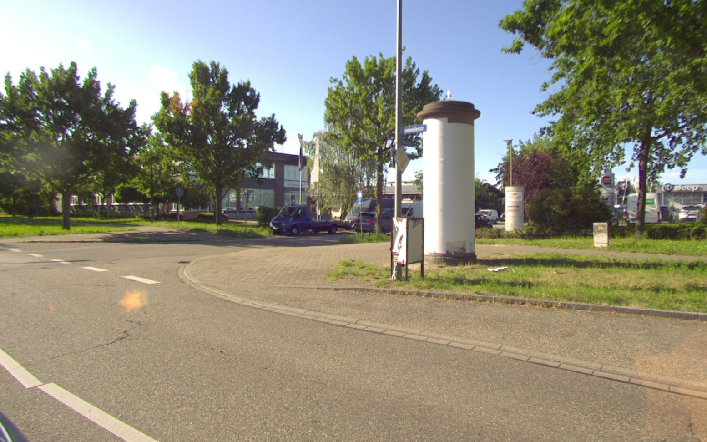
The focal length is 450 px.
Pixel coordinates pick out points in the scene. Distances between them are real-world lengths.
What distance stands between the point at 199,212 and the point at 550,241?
147 ft

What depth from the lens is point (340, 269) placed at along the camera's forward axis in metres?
11.6

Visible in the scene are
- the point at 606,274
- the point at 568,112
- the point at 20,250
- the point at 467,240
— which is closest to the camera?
the point at 606,274

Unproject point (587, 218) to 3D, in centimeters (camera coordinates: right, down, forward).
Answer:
(970, -9, 1868)

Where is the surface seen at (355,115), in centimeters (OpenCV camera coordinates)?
(10, -559, 2459)

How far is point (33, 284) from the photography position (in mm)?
9957

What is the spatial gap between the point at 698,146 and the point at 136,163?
33168mm

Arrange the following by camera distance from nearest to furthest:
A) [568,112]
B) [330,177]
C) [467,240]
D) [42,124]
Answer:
[467,240] → [568,112] → [42,124] → [330,177]

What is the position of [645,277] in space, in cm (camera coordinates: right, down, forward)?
(570, 107, 884)

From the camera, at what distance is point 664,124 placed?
15.0 meters

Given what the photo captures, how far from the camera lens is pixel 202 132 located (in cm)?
3158

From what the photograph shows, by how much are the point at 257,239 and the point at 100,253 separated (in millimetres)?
10994

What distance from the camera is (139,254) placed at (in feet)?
59.6

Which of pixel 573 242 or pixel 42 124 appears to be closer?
pixel 573 242

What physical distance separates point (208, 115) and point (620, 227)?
26.8 metres

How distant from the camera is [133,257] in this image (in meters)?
16.6

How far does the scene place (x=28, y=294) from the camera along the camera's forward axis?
886cm

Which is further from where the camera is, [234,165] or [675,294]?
[234,165]

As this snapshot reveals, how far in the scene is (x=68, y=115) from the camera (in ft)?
90.5

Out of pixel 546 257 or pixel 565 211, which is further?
pixel 565 211

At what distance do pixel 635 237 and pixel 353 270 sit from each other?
12022 mm

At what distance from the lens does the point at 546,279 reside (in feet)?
29.8

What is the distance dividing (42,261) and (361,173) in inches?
1212
